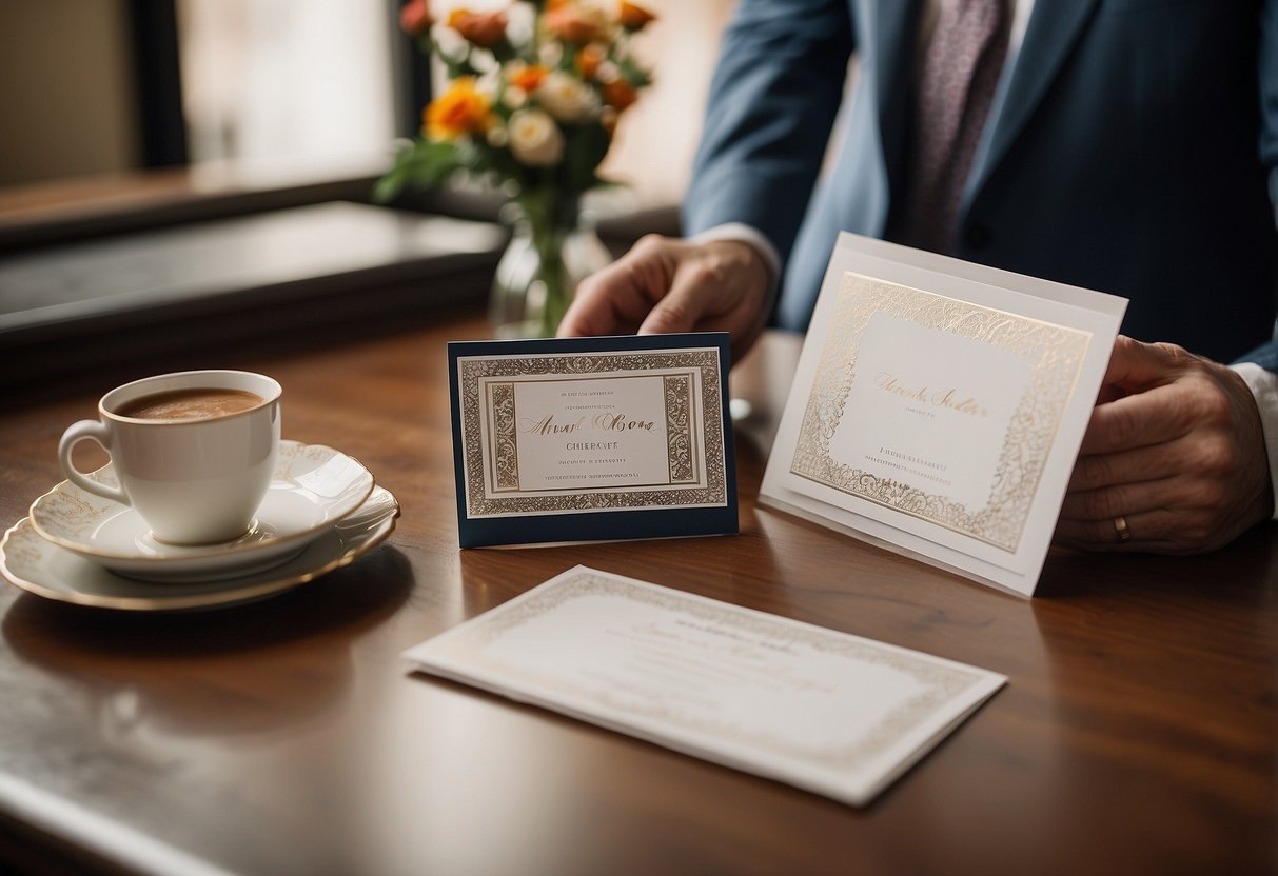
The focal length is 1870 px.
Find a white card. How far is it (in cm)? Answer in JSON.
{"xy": [718, 678], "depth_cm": 66.3}
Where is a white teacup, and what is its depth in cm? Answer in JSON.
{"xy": [185, 450], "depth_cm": 71.9}
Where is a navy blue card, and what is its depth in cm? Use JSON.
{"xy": [592, 439], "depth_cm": 78.1}
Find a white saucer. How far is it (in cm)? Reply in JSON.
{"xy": [259, 548], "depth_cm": 71.4}
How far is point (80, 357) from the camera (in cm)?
112.0
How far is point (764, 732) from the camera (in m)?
0.63
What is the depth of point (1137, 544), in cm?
77.5
